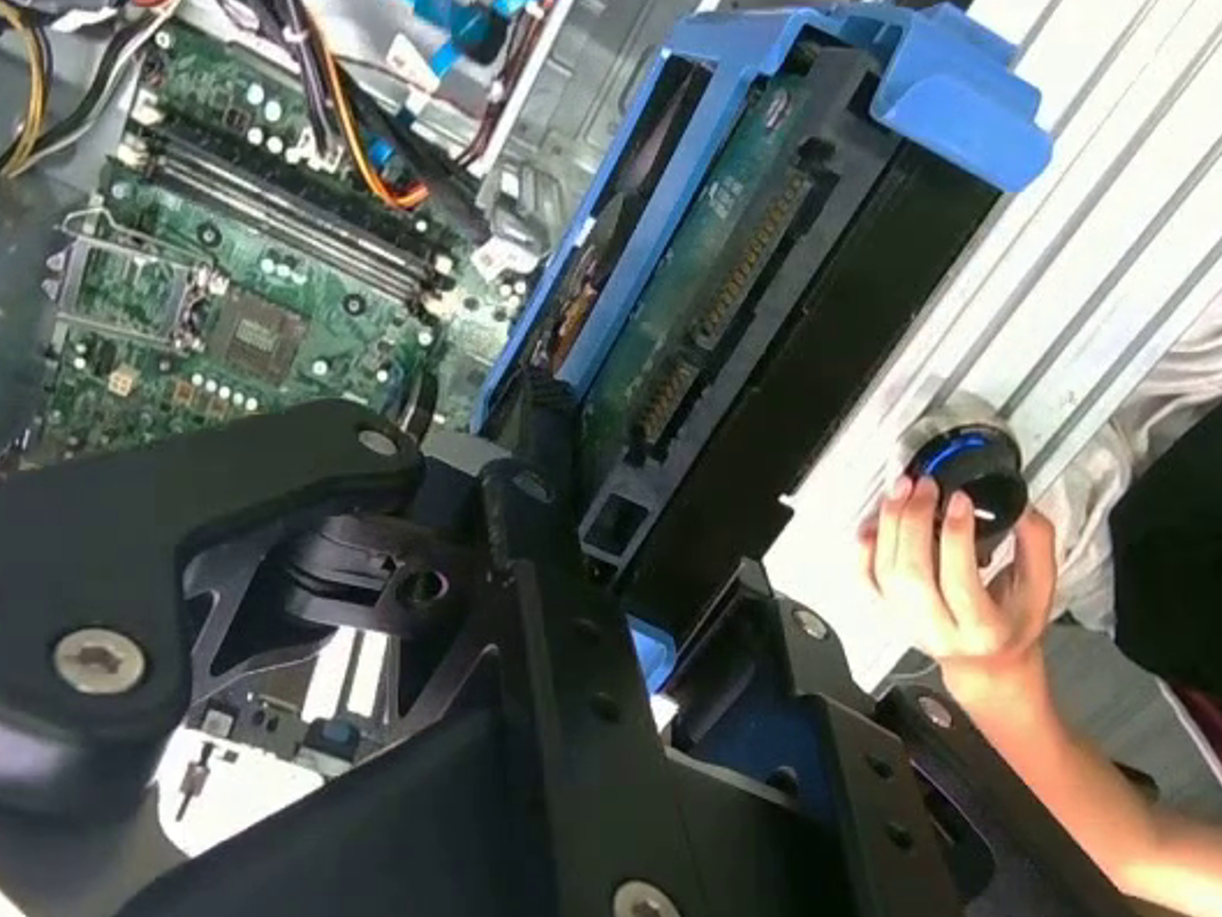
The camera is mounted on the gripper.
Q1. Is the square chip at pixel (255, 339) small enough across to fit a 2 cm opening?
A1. No

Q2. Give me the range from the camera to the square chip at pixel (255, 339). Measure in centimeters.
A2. 46.6 cm

